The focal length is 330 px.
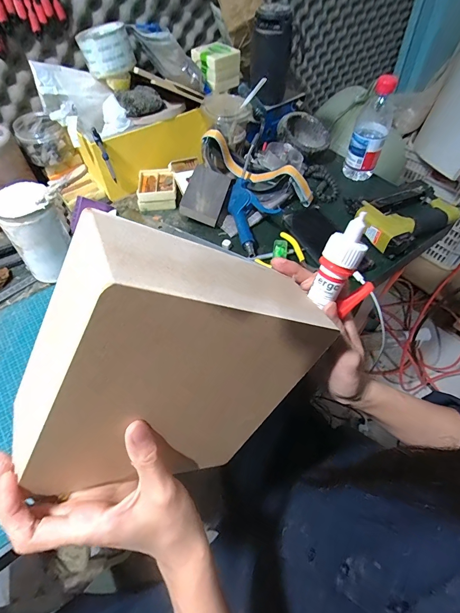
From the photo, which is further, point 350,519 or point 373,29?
point 373,29

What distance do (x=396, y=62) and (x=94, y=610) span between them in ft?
5.564

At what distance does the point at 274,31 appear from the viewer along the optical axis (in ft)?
2.021

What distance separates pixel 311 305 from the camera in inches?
10.96

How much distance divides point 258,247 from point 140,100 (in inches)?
12.99

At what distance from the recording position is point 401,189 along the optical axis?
618mm

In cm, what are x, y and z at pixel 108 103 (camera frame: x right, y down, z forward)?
(-21.8, -36.4, 58.7)

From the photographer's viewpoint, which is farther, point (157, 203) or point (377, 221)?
point (157, 203)

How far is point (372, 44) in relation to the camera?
107.9cm

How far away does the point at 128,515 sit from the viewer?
22.9cm

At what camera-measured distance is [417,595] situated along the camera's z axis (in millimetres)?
210

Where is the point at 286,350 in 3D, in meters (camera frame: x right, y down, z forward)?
(0.043, 0.033, 0.249)

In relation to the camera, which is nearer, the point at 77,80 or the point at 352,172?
the point at 77,80

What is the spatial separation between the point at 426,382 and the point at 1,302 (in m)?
1.314

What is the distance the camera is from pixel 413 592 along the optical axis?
213 mm

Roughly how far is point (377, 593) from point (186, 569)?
0.141 meters

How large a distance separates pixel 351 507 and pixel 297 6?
3.526 feet

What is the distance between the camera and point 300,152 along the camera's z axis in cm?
66.1

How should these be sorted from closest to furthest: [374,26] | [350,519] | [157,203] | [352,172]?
[350,519]
[157,203]
[352,172]
[374,26]

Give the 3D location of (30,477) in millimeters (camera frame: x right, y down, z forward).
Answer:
(-134, 115, 221)

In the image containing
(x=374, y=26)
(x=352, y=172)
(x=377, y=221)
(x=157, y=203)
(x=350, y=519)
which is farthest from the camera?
(x=374, y=26)

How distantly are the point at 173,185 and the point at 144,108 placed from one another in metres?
0.138

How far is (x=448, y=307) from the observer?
1.234 metres
